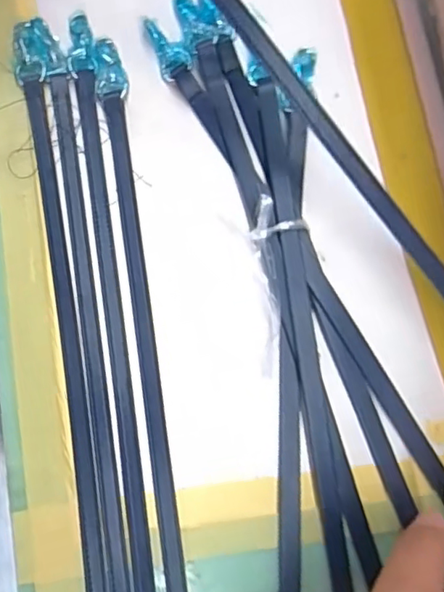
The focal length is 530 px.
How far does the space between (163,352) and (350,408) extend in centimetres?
12.2

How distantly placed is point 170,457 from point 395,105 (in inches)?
11.35

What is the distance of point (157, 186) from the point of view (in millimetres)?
359

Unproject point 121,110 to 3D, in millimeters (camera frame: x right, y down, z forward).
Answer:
(-71, -127, 353)

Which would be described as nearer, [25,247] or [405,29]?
[25,247]

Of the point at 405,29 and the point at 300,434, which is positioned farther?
the point at 405,29

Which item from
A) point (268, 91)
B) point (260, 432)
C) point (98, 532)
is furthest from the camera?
point (268, 91)

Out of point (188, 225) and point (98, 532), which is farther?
point (188, 225)

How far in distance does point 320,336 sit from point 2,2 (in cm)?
32.3

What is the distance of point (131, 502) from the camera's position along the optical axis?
32.7cm

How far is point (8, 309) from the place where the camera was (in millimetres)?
327

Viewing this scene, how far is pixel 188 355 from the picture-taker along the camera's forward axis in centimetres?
34.2

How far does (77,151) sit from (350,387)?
0.24 m

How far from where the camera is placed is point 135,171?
0.35m

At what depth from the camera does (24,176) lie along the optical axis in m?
0.34

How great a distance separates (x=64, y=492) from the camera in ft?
1.03

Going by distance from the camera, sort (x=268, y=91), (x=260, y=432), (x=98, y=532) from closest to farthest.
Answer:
(x=98, y=532) < (x=260, y=432) < (x=268, y=91)

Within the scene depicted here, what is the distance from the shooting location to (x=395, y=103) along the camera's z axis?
1.331 ft

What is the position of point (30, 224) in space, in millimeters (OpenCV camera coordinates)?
(-128, -48, 334)

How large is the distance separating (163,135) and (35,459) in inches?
9.13

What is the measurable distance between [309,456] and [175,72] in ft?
0.88

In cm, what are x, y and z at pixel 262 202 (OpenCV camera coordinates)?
(2.2, -6.0, 35.1)

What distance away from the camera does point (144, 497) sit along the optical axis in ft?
1.09
